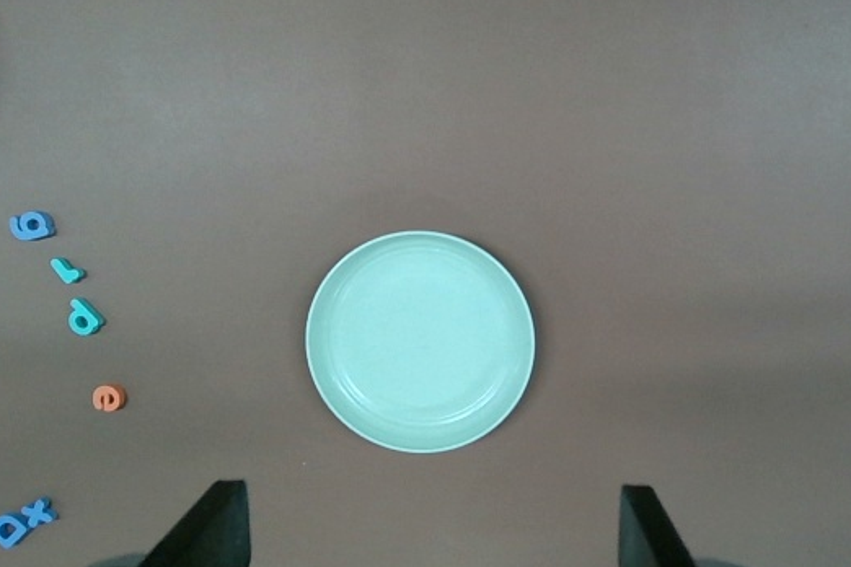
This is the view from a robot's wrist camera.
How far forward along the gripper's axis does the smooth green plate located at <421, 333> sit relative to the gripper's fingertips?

0.398 m.

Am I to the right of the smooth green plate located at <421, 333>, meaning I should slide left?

Yep.

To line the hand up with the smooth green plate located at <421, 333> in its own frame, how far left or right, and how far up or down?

0.039 m to the left, then 0.043 m down.

